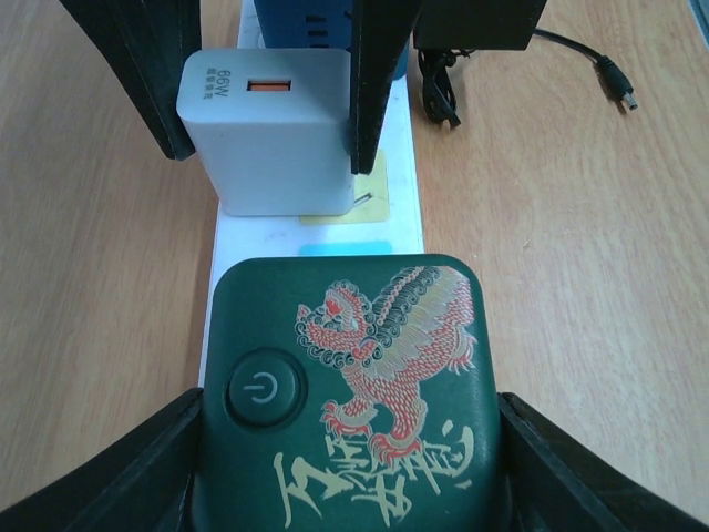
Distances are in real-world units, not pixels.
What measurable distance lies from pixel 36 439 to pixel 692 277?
271 millimetres

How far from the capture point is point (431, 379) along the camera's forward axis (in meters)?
0.081

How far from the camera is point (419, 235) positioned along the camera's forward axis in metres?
0.161

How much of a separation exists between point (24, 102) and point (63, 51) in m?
0.040

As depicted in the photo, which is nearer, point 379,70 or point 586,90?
point 379,70

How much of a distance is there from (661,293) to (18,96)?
0.333 meters

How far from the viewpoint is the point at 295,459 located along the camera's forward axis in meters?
0.076

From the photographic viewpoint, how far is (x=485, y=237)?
0.191m

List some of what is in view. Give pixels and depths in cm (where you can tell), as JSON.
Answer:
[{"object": "green cube plug", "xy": [355, 333], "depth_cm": 8.4}, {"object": "round power button", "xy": [264, 390], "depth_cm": 8.0}, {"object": "thin cable", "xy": [579, 45]}]

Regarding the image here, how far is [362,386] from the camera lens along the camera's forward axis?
8.0cm

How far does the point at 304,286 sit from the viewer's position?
8.8 cm

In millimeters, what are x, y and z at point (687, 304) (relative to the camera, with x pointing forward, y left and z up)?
(175, -137, -17)

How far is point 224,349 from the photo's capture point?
0.084 metres

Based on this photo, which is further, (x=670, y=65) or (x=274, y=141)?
(x=670, y=65)

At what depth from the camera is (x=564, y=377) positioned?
166 mm

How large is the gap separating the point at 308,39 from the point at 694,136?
0.620ft

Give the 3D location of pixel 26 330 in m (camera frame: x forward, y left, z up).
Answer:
(0.182, 0.138, -0.029)
